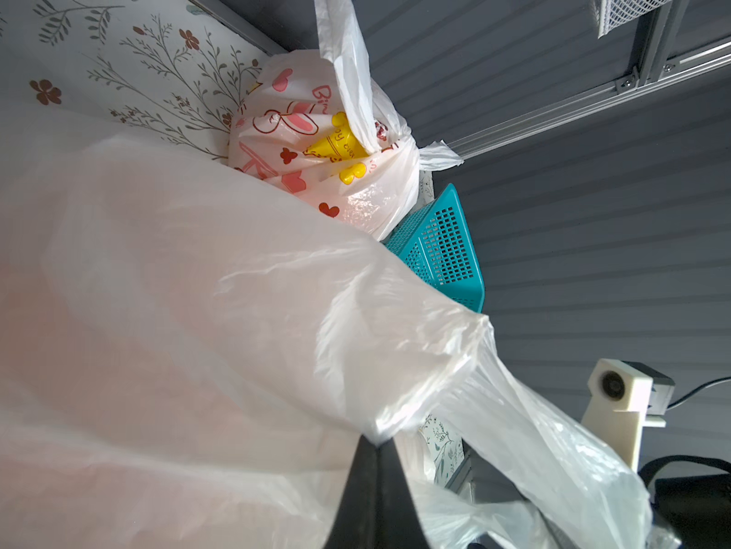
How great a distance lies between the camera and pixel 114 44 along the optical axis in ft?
0.878

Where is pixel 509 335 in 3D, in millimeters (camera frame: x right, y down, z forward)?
(345, 136, 728)

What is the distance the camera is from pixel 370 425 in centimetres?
9.1

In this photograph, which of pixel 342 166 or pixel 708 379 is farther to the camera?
pixel 708 379

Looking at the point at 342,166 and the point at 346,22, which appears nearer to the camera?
the point at 346,22

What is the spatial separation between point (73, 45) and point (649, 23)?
28.42 inches

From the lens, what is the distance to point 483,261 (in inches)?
30.17

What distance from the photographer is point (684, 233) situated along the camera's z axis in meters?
0.552

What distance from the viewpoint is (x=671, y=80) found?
1.821ft

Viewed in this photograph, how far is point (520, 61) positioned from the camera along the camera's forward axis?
52.0 cm

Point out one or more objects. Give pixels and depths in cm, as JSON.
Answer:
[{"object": "knot", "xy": [405, 152], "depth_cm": 31.7}]

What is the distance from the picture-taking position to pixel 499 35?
0.464m

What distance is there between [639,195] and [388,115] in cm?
58.6

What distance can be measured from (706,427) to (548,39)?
68.5 cm

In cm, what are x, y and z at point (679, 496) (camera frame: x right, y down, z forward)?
(24.9, 16.4, 23.6)

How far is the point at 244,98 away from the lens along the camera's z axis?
0.350 m

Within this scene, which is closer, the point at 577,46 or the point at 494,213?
the point at 577,46

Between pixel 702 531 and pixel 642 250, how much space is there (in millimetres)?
521
